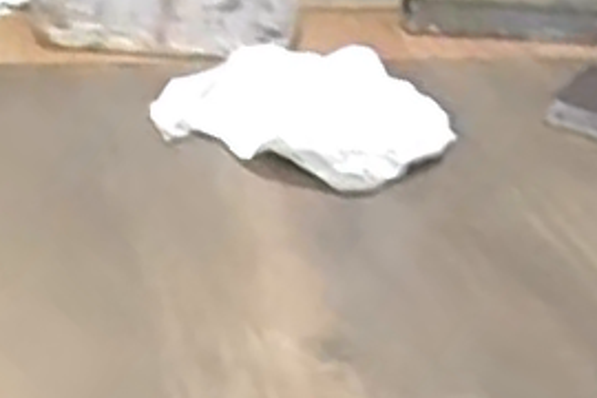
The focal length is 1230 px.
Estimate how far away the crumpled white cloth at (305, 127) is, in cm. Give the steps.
Edges: (178, 77), (439, 156)
Real size ~ 21.2 cm
Size in pixels = sqrt((439 - 178)**2 + (156 - 77)**2) = 273 px
Distance from the camera = focal length * real size / size in pixels = 1230 * 21.2 / 273 = 95.5 cm
